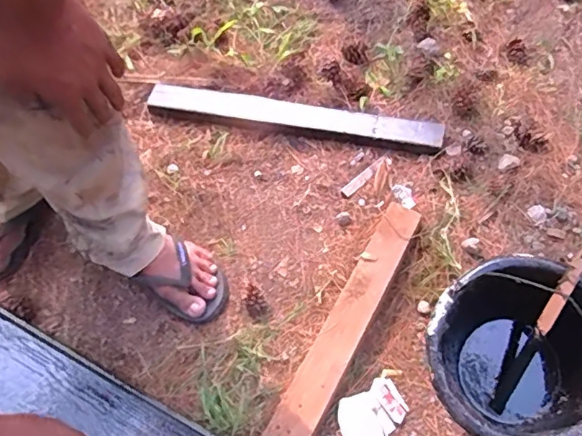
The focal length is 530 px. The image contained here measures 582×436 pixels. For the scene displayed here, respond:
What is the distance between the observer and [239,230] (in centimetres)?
98.8

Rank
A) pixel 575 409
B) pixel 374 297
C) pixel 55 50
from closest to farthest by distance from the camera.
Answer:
pixel 55 50 < pixel 575 409 < pixel 374 297

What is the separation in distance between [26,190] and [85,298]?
0.196 meters

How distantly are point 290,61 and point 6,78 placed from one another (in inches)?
23.94

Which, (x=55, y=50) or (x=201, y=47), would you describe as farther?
(x=201, y=47)

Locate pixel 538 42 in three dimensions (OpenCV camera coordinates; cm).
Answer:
(52.5, -37.6, 106.9)

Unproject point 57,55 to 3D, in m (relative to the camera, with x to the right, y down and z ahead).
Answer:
(-0.211, -0.151, 0.558)

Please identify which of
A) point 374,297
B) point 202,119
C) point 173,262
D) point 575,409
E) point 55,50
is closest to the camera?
point 55,50

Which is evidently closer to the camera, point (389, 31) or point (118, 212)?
point (118, 212)

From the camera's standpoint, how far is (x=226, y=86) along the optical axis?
110.7 cm

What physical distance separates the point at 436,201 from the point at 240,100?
896 millimetres

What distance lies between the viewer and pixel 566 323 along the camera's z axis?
692mm

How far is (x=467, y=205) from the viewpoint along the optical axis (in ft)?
2.961

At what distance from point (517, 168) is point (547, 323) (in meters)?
0.343

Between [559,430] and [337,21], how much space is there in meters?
0.936

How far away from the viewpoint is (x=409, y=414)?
30.56 inches

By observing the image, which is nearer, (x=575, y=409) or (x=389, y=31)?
(x=575, y=409)

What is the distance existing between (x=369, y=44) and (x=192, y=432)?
81.7cm

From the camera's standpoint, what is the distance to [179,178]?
1046 millimetres

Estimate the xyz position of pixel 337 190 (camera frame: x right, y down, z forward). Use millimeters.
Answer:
(90, -49, 981)

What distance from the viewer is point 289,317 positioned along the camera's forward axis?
0.881 metres

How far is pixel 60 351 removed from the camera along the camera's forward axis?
2.683 ft

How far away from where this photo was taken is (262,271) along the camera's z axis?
93.3cm
